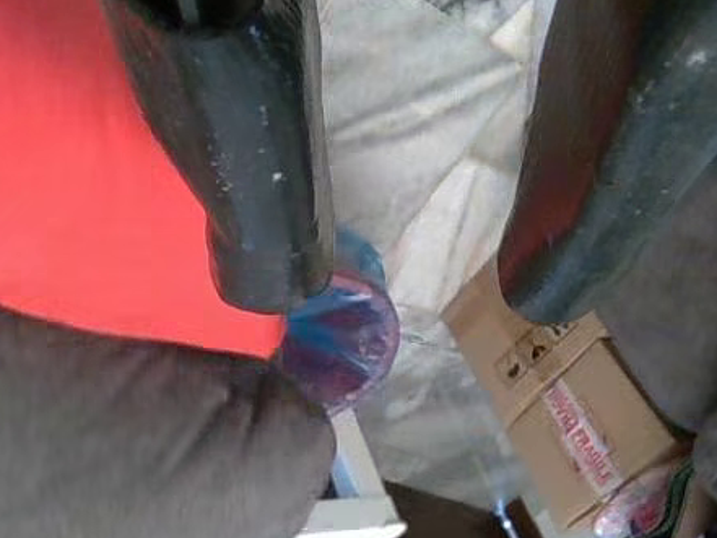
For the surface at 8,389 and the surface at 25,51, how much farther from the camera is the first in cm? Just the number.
4.2

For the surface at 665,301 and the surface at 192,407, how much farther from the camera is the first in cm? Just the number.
40.8

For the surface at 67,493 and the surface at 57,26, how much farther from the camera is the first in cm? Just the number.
3.6

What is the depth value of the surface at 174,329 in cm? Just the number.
23.8

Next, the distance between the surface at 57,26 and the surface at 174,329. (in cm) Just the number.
10.7

